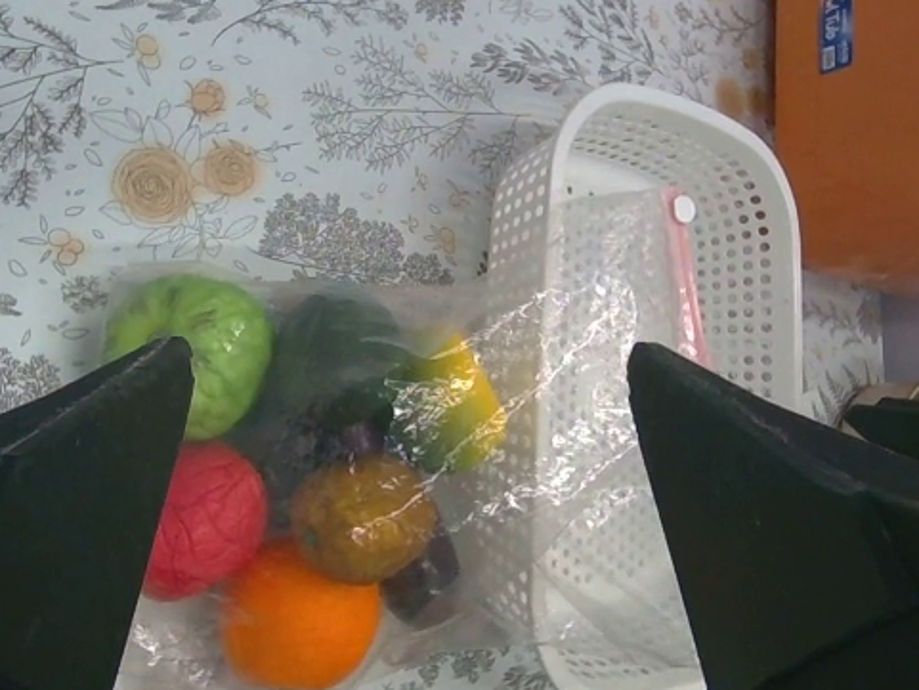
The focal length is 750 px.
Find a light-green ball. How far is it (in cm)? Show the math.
Position in the image: (214, 316)
Opposite edges: (138, 289), (253, 399)
Span in the image = √((253 − 138)² + (399 − 289)²) = 159 px
Physical span ≈ 6.8 cm
Depth = focal length × physical span / span in the image = 750 × 6.8 / 159 = 32.1 cm
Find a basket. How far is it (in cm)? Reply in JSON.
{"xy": [631, 136], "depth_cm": 49.7}
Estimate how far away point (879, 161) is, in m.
0.553
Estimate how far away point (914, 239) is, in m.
0.543
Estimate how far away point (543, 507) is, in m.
0.367
